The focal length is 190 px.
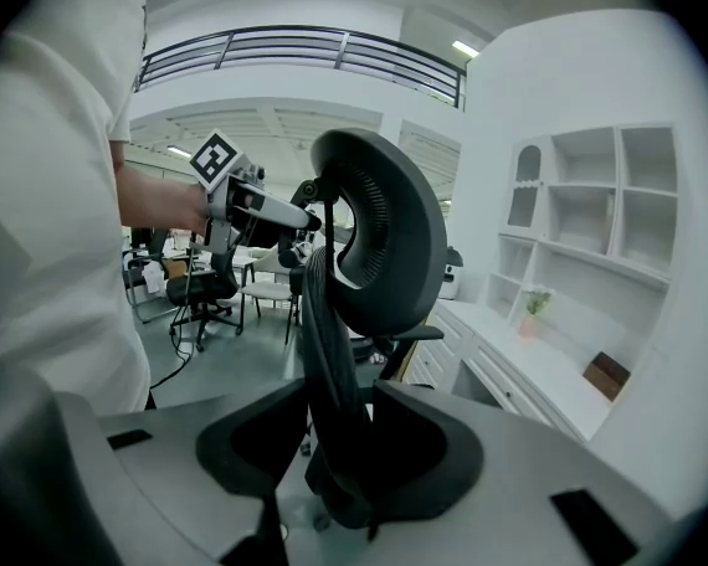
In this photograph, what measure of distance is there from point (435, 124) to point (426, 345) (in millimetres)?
2316

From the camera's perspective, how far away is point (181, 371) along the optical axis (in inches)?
37.55

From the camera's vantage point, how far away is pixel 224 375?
1.067 m

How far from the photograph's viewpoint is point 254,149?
3.286 meters

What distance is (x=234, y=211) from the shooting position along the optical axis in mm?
212

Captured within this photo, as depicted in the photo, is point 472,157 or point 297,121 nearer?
point 472,157

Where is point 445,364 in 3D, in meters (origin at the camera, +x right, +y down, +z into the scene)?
(0.497, 0.435, 0.912)

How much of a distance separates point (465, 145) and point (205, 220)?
2556 mm

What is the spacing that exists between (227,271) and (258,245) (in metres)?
1.400

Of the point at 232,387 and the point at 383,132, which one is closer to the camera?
the point at 232,387

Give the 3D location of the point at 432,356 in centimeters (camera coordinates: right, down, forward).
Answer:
(47.4, 43.7, 103.2)

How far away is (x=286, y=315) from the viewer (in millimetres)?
2044

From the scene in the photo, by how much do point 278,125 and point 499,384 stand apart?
3811mm

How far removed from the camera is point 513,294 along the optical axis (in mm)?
1078

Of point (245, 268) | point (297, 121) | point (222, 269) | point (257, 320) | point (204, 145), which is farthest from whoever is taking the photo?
point (297, 121)

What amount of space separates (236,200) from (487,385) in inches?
38.29

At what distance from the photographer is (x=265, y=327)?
1749mm

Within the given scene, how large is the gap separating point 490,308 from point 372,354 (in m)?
1.044

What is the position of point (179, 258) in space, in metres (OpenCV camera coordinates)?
(-1.605, -0.240, 1.334)

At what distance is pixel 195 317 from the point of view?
4.482ft

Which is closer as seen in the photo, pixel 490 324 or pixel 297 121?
pixel 490 324

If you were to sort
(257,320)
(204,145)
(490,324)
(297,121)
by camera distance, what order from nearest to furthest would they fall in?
(204,145) → (490,324) → (257,320) → (297,121)

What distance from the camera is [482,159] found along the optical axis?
1.433m
